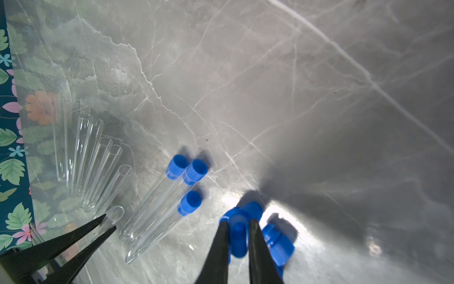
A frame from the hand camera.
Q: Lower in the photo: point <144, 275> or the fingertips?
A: In the photo, point <144, 275> appears lower than the fingertips.
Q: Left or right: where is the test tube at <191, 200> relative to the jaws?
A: left
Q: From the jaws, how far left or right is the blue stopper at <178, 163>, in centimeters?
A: It comes to 5 centimetres to the left.
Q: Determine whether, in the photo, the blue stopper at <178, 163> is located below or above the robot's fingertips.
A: The blue stopper at <178, 163> appears above the robot's fingertips in the photo.
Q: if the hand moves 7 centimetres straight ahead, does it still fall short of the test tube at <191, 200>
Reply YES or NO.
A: NO
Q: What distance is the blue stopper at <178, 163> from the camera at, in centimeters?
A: Estimated at 14 centimetres.
